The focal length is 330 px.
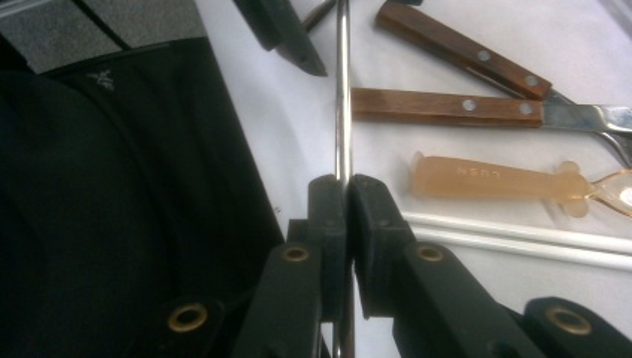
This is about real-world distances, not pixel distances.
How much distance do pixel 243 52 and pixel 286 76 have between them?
0.098 feet

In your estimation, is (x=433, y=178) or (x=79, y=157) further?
(x=79, y=157)

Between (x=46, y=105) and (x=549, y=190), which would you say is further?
(x=46, y=105)

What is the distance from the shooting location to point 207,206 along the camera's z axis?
225 mm

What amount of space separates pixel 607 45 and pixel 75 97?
346mm

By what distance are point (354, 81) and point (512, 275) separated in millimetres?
123

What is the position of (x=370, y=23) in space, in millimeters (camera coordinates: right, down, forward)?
(32, -91, 187)

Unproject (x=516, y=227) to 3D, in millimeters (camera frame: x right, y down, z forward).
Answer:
(95, 23, 153)

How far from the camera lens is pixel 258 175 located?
0.536 ft

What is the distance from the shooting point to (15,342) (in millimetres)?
152

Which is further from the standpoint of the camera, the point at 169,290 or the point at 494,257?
the point at 169,290

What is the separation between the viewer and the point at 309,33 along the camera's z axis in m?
0.186

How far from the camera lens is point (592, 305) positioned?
0.471ft

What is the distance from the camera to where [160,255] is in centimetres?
19.4

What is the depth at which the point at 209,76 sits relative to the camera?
265 millimetres

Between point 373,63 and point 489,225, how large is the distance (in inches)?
4.08

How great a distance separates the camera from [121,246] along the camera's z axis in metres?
0.186
